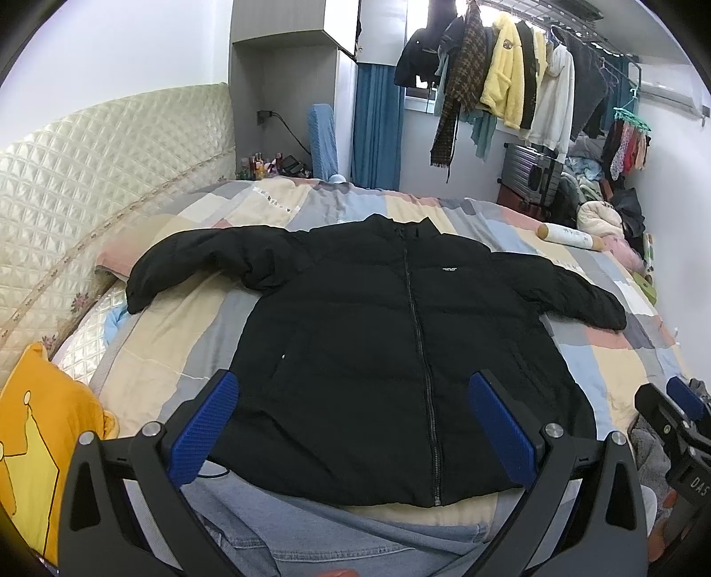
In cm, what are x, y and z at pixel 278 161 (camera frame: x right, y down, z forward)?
(-39.7, -71.0, 132.9)

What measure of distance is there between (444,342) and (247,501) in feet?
1.196

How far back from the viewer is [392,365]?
0.375m

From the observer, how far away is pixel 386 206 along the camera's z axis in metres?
0.922

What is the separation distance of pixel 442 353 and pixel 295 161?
4.220 ft

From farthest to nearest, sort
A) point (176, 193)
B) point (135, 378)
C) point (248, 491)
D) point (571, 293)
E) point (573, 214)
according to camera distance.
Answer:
point (573, 214), point (176, 193), point (571, 293), point (135, 378), point (248, 491)

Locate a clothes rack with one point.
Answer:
(597, 35)

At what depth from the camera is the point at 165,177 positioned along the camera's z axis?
71.1 centimetres

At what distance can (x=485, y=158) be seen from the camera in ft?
5.179

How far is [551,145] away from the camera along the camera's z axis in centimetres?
107.1

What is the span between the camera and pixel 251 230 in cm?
56.2

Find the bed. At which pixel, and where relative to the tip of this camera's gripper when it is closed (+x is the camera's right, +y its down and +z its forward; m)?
(186, 310), offset (-0.326, 0.002, 0.337)

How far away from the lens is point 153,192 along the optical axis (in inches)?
26.44

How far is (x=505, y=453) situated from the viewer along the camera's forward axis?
0.229 feet

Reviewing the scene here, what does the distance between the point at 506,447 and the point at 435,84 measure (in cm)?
218.3

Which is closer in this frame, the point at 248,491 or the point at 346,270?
the point at 248,491

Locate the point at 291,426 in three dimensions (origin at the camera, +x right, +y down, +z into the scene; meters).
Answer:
(-0.071, 0.158, 0.288)

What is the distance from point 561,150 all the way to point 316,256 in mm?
1492
